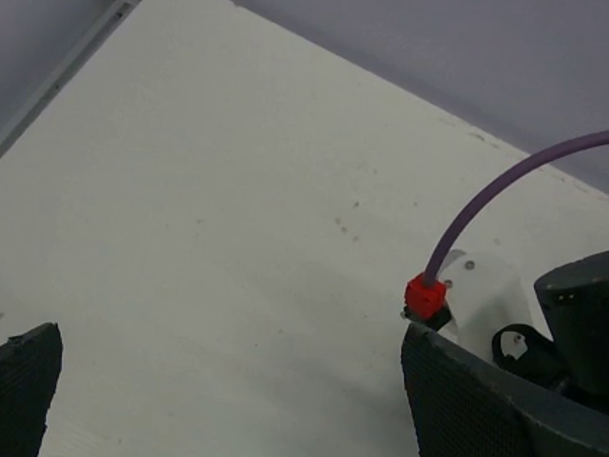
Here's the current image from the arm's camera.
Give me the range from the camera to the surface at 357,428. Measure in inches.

roughly 17.6 inches

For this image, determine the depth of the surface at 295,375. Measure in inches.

roughly 17.8 inches

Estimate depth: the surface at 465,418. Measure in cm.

roughly 10.4 centimetres

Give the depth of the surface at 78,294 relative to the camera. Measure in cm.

roughly 42.6 centimetres

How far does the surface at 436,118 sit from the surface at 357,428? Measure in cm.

roughly 39.5 centimetres

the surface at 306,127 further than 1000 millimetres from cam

no

